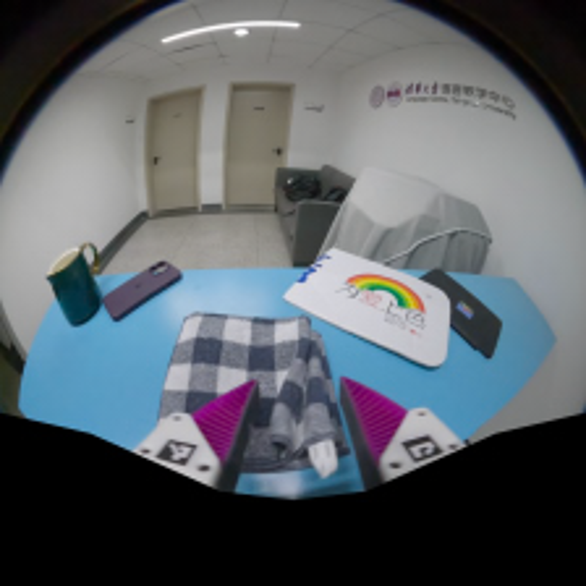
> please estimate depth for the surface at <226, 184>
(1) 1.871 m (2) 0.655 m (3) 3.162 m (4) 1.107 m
3
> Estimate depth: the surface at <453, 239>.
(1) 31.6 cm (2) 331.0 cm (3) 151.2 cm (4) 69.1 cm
4
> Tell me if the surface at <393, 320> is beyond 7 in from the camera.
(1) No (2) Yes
2
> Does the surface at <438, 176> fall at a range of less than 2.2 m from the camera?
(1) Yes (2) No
1
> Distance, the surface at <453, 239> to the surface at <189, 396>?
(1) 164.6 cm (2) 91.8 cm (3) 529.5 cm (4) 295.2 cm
2
